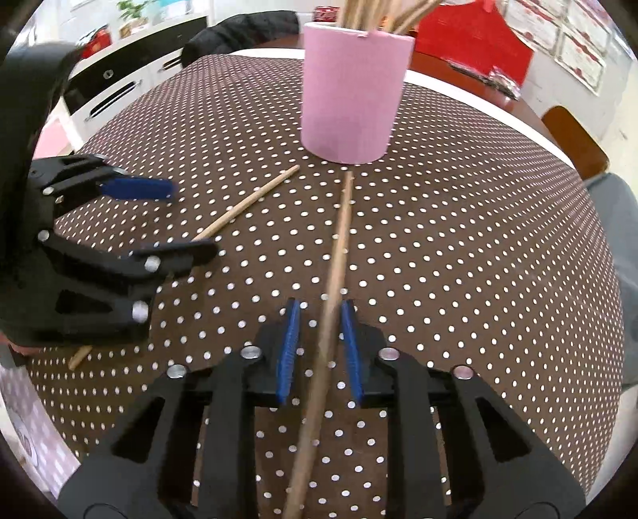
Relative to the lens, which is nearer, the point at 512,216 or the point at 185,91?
the point at 512,216

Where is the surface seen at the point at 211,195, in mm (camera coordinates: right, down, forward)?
(-83, -39, 171)

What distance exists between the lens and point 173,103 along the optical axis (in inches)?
10.38

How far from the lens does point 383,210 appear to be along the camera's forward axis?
0.17 metres

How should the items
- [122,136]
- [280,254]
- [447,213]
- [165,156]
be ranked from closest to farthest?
[280,254] < [447,213] < [165,156] < [122,136]

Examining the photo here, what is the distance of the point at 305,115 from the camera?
0.18 meters

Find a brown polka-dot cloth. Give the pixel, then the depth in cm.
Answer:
(458, 247), 15.6 cm

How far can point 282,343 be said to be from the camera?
0.08m

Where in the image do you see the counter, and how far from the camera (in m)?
(458, 89), 0.350 m

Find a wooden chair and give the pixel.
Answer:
(574, 136)

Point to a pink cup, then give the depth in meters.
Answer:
[353,92], 0.144 meters

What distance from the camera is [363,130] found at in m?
0.17

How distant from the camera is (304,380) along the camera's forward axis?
10.9cm

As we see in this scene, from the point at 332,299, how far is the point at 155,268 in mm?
90

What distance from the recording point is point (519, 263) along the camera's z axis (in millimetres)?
151

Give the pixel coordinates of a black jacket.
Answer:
[244, 29]

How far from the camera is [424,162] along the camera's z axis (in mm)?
204

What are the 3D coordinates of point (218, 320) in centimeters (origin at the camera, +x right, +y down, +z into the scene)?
(-5.5, 4.0, 12.2)

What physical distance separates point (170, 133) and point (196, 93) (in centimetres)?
11.5

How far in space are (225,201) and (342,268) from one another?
0.10 meters

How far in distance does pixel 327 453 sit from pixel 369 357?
64mm

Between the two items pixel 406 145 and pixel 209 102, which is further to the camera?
pixel 209 102
